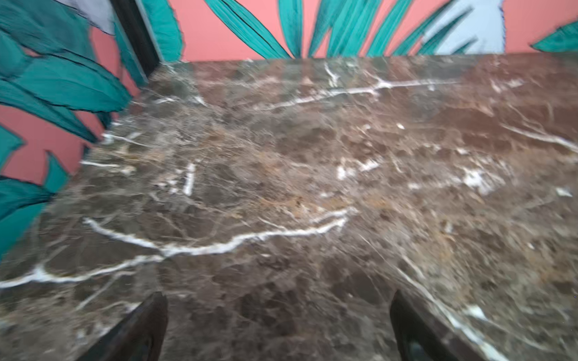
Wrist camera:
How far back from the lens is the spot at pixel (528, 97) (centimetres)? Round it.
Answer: Looks like 29 centimetres.
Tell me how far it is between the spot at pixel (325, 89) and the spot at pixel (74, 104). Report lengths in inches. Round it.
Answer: I get 13 inches.
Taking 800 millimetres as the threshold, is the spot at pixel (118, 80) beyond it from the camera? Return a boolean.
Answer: false
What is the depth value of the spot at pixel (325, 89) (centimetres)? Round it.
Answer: Looks like 32 centimetres.
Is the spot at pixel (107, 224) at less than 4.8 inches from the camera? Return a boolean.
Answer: false
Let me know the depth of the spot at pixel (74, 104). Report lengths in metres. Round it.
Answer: Its depth is about 0.28 metres.
